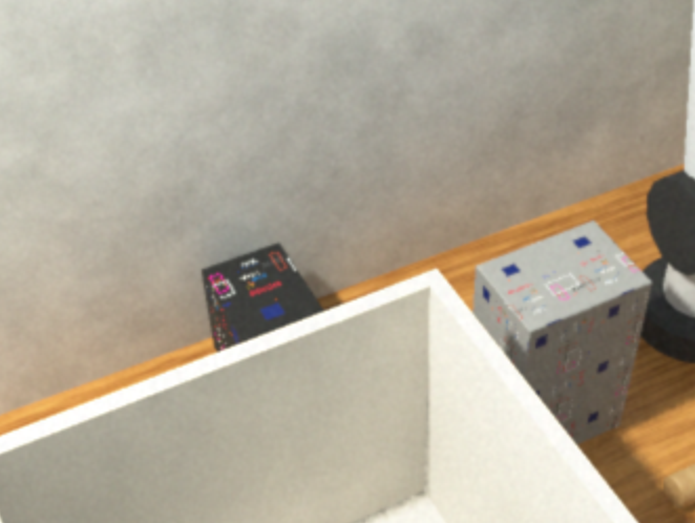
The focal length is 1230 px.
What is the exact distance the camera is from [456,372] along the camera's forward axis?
75.4cm

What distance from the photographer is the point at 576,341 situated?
2.728ft

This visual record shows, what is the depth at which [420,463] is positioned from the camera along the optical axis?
2.857 feet

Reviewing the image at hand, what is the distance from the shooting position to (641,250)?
3.529 ft

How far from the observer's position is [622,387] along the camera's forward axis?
0.902 m

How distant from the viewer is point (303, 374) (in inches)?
29.26

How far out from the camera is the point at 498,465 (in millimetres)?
741

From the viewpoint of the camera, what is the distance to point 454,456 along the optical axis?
31.88 inches
